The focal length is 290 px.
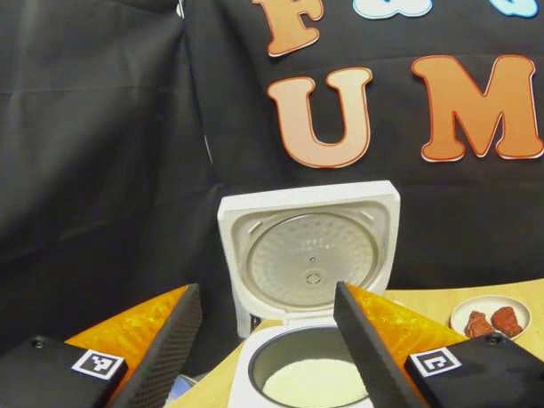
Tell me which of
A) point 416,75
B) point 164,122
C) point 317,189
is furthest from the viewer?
point 164,122

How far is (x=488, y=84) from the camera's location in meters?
0.49

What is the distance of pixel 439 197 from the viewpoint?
0.66 meters

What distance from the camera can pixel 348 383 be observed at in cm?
38.0

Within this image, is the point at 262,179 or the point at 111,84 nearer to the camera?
the point at 111,84

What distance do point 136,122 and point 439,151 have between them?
81.5 cm

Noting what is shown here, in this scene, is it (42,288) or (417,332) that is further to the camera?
(42,288)

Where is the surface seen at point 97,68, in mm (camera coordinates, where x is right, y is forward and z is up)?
(-469, 573, 396)

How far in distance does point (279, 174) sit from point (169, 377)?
0.83 meters

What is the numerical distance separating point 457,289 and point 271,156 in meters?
0.73

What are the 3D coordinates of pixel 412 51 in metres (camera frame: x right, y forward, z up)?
(0.369, 0.565, 0.432)

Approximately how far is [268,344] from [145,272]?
48.9cm

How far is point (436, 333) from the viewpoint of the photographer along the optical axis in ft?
0.29

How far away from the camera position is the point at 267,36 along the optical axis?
2.469 ft

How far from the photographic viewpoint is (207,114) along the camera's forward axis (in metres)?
0.95

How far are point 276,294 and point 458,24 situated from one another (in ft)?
2.71

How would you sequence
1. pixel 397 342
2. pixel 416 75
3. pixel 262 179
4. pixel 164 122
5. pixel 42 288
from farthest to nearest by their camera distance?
pixel 262 179 > pixel 164 122 > pixel 416 75 > pixel 42 288 > pixel 397 342

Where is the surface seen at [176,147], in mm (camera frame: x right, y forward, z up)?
(-302, 844, 199)

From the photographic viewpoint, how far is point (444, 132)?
59.5 centimetres

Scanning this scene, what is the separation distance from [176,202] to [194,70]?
55.4 cm

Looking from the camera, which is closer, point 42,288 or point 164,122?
point 42,288

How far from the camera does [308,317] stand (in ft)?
1.52

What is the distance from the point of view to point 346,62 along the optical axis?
66.5 centimetres
